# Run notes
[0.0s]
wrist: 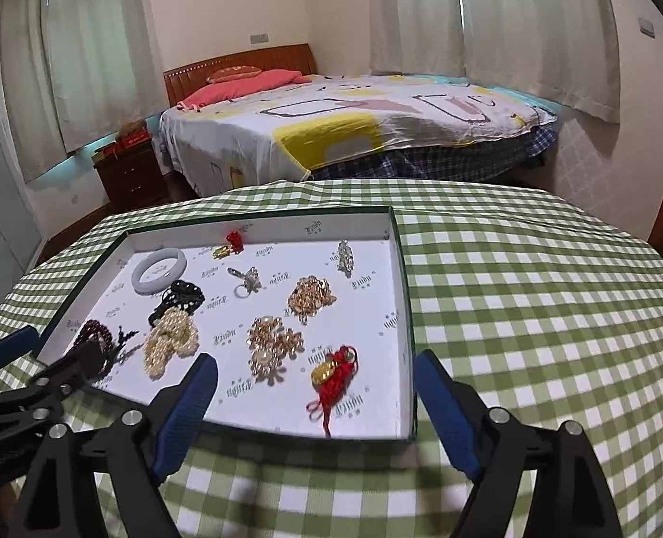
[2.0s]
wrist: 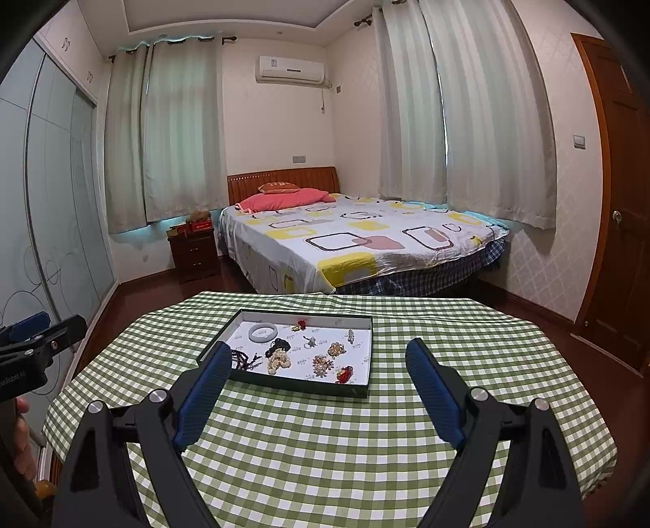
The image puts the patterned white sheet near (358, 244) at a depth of 96.0 cm.
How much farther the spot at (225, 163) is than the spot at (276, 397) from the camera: 183.9 cm.
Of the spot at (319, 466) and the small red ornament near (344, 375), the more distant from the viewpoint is the small red ornament near (344, 375).
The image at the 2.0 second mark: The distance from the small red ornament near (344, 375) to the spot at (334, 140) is 307.6 cm.
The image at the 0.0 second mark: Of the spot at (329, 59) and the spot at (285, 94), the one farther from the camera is the spot at (329, 59).
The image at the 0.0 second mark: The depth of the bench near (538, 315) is 19.5 cm.
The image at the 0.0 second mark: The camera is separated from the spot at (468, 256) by 25.8 cm.
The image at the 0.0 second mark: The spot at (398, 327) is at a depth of 19.9 cm.
